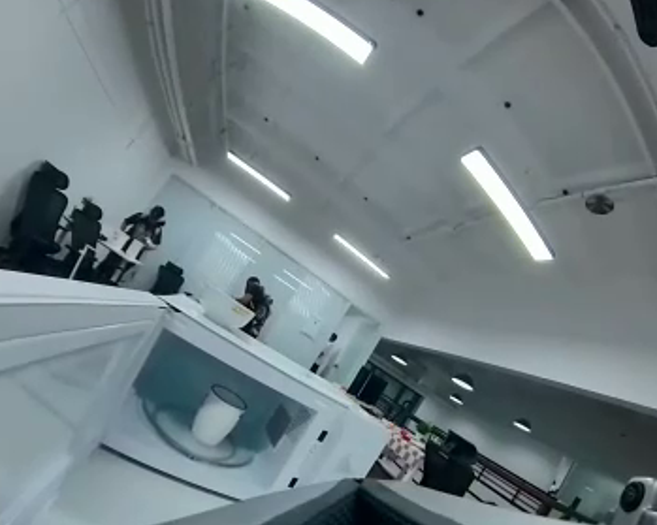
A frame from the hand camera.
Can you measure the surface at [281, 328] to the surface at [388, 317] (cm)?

229.7 centimetres.

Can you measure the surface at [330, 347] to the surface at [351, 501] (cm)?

556.7 centimetres.

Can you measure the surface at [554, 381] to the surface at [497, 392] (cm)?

261.0 centimetres.

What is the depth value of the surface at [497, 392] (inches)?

181.1 inches.

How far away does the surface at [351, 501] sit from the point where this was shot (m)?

0.076 metres.

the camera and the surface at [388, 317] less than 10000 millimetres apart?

Yes.

